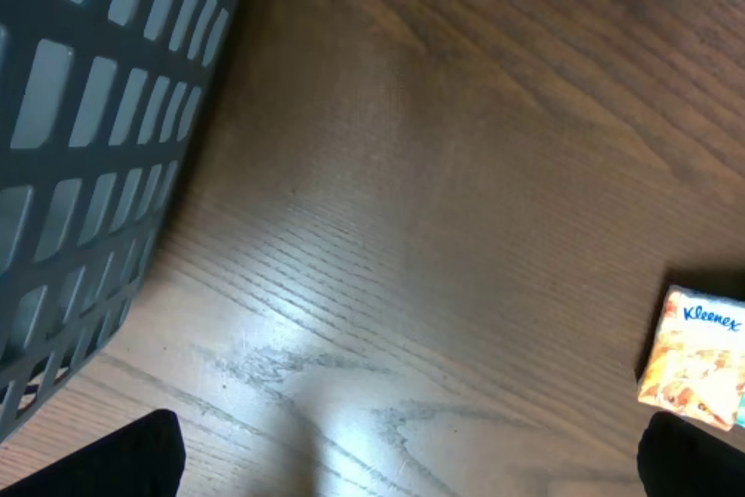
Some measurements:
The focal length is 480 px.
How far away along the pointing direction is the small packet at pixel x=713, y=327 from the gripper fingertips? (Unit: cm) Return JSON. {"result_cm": 16.6}
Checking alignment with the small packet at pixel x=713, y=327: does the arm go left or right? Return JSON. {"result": "right"}
